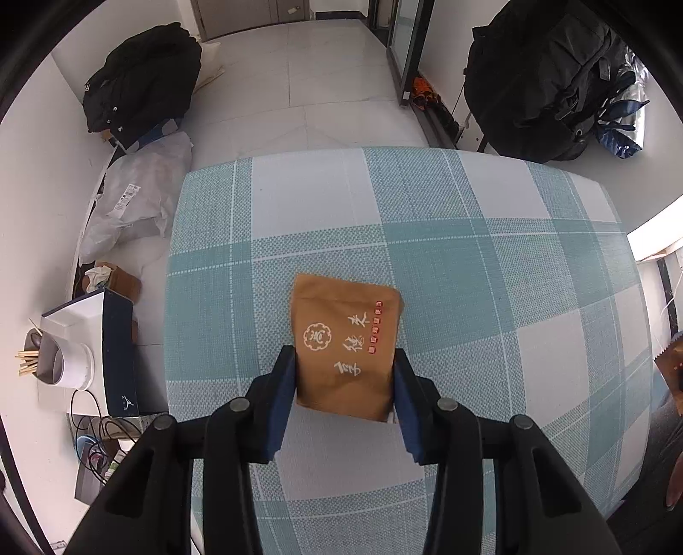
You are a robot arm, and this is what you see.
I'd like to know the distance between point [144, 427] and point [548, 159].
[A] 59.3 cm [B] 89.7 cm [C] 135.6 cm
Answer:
B
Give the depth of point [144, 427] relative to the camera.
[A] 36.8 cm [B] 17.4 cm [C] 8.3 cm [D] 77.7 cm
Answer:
A
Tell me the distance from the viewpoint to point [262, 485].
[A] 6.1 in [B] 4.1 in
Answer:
B
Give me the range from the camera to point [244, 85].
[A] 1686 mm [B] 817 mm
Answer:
B
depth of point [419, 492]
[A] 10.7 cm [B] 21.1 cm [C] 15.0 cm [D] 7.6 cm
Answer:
A
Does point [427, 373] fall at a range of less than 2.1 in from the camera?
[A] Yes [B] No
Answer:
B
